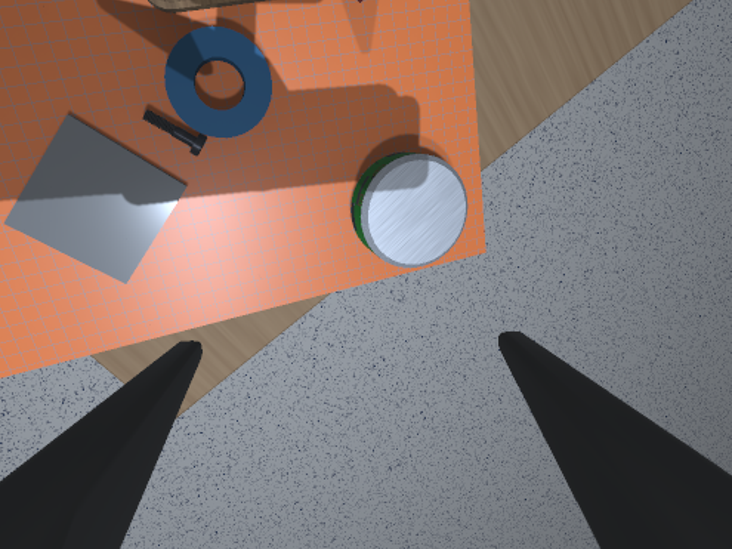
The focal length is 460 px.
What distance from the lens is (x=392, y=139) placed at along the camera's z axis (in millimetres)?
350

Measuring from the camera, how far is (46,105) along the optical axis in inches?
10.79

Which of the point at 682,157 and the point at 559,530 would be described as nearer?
the point at 682,157

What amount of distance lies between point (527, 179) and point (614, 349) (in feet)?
2.420

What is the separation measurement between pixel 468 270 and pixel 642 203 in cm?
62.4

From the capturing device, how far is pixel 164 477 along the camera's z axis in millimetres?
1275

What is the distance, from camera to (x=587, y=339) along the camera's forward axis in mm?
1606

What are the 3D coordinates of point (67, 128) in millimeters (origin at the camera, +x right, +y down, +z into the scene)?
(-188, -93, 276)

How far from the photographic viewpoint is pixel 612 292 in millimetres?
1576

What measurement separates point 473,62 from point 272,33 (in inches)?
6.07

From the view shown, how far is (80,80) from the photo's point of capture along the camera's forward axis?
10.86 inches

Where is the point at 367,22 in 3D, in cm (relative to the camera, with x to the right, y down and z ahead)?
(0.1, -17.8, 31.9)

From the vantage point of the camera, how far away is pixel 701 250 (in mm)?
1642

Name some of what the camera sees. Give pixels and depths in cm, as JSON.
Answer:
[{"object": "bolt", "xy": [176, 132], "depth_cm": 29.2}, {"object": "tile", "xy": [95, 200], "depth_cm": 29.4}, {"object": "can", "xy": [408, 209], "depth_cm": 33.3}]

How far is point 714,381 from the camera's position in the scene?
1875 mm

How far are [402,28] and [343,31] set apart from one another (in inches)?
1.74
